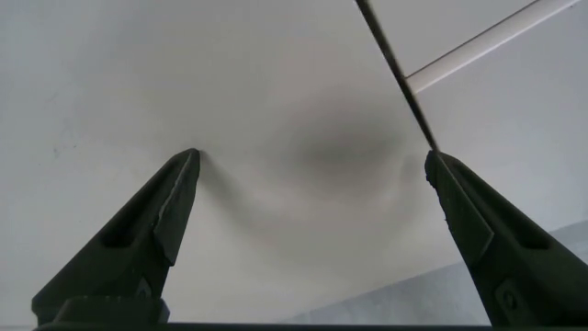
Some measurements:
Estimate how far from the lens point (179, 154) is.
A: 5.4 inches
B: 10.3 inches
A: 5.4 inches
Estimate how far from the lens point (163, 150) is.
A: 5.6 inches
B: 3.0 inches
A: 5.6 inches
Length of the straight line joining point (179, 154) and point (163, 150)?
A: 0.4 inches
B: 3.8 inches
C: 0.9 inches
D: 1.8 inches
A: 0.4 inches
